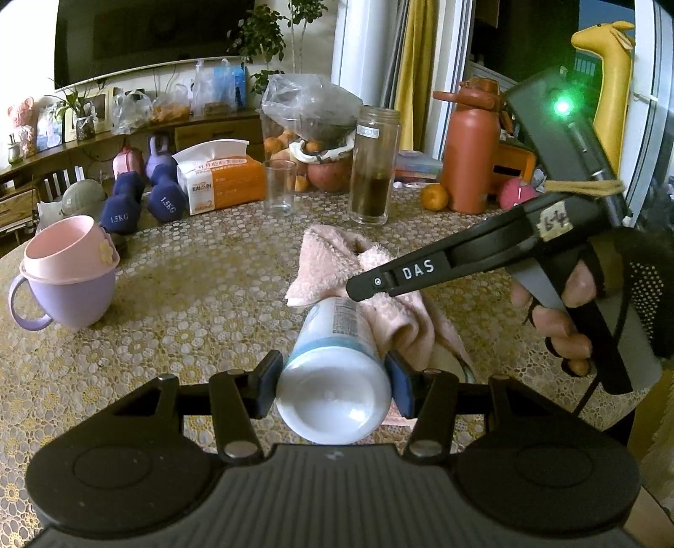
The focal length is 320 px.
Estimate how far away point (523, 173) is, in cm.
63.6
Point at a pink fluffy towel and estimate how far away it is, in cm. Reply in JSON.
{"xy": [333, 266], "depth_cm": 23.1}
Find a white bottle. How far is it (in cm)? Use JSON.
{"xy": [335, 380], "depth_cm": 11.1}
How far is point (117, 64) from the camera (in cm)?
113.9
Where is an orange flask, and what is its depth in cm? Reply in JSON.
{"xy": [470, 156], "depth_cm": 51.4}
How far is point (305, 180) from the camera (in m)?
0.570
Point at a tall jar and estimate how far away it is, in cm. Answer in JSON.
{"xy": [373, 165], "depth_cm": 43.2}
